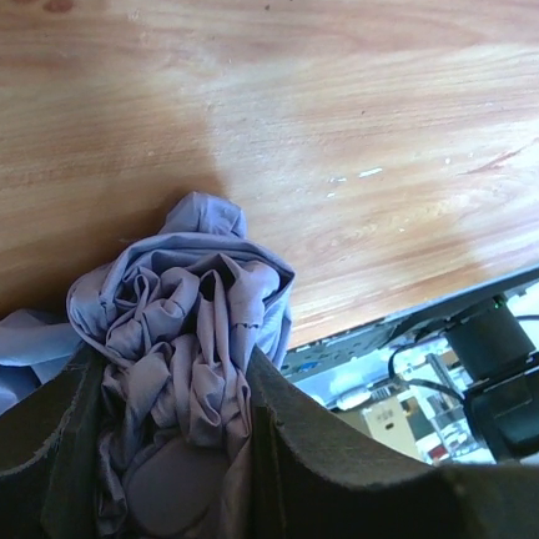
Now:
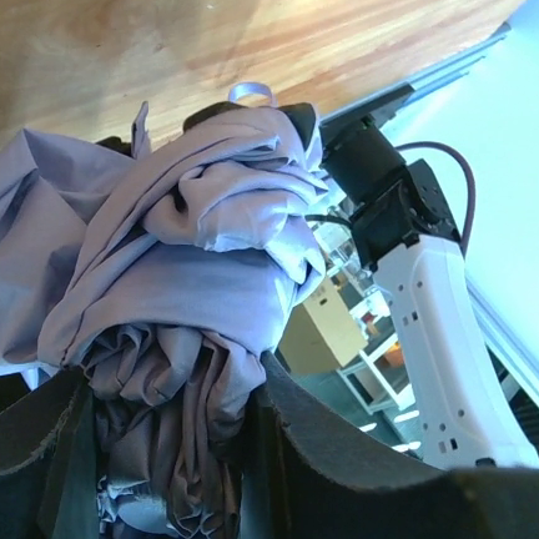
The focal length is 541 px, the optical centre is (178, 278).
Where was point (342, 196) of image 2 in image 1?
[454, 365]
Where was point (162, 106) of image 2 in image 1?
[324, 295]
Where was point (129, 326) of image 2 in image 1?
moved
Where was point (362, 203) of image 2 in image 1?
[483, 381]
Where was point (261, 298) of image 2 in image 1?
moved
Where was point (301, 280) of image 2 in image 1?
moved
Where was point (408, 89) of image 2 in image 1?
out of view
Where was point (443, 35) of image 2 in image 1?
out of view
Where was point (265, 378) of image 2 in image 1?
on the gripper
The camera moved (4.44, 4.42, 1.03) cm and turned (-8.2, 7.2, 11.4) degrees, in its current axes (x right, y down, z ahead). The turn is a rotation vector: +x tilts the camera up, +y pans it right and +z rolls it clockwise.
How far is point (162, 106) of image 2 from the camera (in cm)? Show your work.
Match in image 1: (324, 295)
Lens distortion: small
With the camera's turn undone = (324, 295) rotated by (8.2, -7.2, -11.4) degrees = (247, 196)
Parallax in y = 196 - 106 = 90 px
Pixels from centre = 196 - 278 = -82 px
Depth = (focal length × move down - pixels from centre × move ahead) / parallax = (541 × 4.42 - (-82) × 1.03) / 90 = (2391.22 - (-84.46)) / 90 = 2475.68 / 90 = 27.5 cm
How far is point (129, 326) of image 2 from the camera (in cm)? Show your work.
Match in image 1: it moved, so can't triangulate
Depth ≈ 11.7 cm
